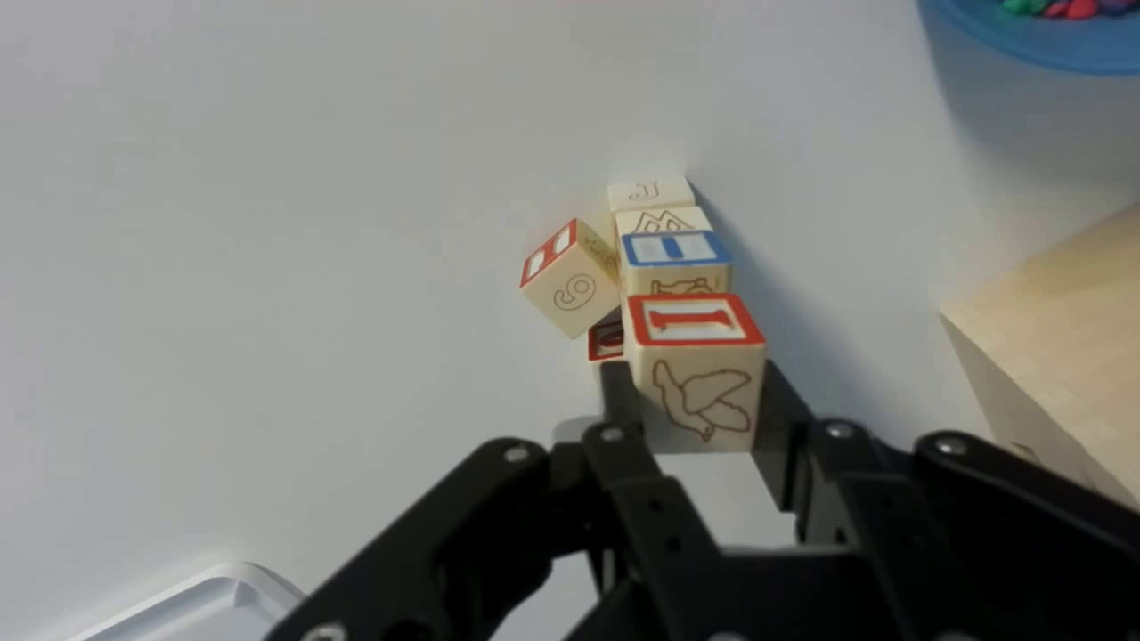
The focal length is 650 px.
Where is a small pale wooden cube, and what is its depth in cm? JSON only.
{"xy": [700, 378], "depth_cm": 15.4}
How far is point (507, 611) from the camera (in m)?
0.115
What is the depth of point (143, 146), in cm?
24.8
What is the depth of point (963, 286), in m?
0.276
